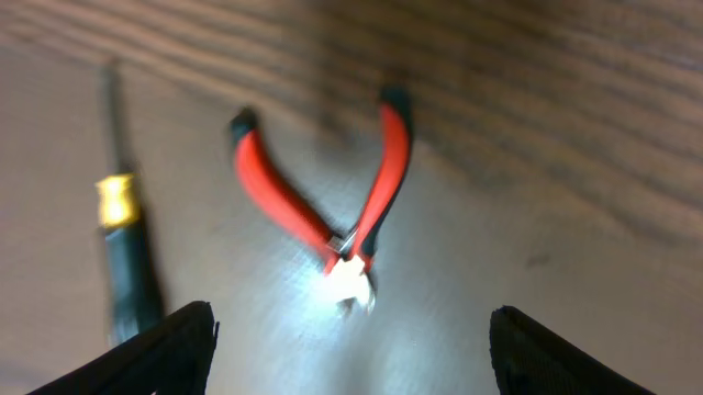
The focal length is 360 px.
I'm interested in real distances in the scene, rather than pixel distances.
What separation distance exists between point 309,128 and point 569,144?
11.1 centimetres

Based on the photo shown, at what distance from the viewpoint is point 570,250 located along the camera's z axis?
16.1 cm

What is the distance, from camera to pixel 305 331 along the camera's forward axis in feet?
0.61

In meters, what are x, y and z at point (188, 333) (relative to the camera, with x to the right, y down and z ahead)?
(-0.038, 0.031, 0.081)

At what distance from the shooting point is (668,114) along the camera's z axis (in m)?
0.14

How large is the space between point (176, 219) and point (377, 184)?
10.2 cm

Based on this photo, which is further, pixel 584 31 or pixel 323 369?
pixel 323 369

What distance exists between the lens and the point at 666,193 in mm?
151

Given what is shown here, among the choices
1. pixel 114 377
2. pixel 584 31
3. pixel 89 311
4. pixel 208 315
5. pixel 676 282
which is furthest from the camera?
pixel 89 311

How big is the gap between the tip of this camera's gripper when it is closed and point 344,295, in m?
0.08

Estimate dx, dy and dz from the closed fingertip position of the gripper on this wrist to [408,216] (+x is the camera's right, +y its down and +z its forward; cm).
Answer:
(2.6, -2.5, 6.9)

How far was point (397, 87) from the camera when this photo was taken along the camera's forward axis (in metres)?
0.15

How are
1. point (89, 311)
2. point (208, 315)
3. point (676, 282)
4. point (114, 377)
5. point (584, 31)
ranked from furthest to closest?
point (89, 311) → point (676, 282) → point (584, 31) → point (208, 315) → point (114, 377)

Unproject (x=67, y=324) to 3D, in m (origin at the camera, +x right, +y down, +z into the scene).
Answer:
(-0.163, 0.072, 0.201)

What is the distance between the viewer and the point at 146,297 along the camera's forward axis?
18.3 cm

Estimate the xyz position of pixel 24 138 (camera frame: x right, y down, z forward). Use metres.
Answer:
(-0.162, -0.029, 0.174)

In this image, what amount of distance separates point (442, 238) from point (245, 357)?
12.5 cm

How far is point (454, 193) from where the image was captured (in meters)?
0.16

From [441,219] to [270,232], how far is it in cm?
8.1

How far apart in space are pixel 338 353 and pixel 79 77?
18.4 centimetres

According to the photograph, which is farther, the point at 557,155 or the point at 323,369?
the point at 323,369

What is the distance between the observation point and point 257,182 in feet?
0.52

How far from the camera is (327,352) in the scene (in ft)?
0.62

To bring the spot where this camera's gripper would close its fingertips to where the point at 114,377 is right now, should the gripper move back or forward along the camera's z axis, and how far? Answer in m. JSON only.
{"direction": "back", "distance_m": 0.037}

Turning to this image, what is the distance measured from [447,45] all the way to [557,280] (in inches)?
4.63

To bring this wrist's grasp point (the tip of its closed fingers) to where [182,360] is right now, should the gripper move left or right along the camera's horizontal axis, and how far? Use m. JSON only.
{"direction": "left", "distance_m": 0.037}

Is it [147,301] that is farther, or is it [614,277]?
[147,301]
